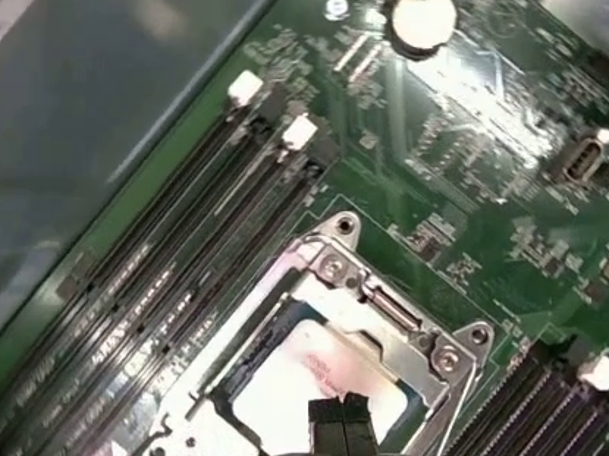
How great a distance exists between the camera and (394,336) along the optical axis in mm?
183

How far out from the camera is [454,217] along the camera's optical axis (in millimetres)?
187

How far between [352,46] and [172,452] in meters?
0.141

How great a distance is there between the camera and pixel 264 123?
0.172 metres

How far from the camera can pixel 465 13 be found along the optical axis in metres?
0.184

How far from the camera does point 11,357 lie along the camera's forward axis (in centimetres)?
18.6

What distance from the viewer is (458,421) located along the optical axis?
187mm

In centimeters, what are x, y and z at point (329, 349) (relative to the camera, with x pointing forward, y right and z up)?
(18.1, 0.8, -3.7)

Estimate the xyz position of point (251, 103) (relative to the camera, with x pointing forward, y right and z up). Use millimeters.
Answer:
(173, -16, 37)

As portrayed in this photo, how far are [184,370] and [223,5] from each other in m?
0.111

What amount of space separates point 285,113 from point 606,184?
104 mm

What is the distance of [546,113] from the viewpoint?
0.611 ft

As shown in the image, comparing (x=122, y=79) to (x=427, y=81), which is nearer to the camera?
(x=122, y=79)

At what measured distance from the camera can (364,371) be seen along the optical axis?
7.15 inches

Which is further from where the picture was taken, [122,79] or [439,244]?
[439,244]

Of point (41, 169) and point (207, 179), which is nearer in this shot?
point (41, 169)

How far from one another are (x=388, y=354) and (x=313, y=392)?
26 mm

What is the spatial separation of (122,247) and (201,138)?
4.2cm

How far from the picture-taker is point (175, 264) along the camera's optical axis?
18.4 cm

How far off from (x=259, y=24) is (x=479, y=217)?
0.094 meters

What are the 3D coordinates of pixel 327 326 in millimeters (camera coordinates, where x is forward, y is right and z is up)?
(182, 7, -30)
